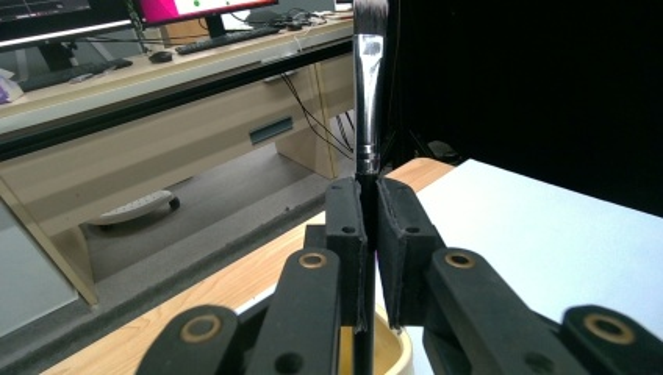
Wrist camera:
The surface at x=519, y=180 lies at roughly 0.5 meters from the camera.
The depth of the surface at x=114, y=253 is 1.6 meters.
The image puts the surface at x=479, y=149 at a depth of 1.4 meters.
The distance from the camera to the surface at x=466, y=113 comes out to 1.4 meters.
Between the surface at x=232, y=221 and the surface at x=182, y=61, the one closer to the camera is the surface at x=182, y=61.
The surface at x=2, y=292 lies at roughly 1.1 meters from the camera.
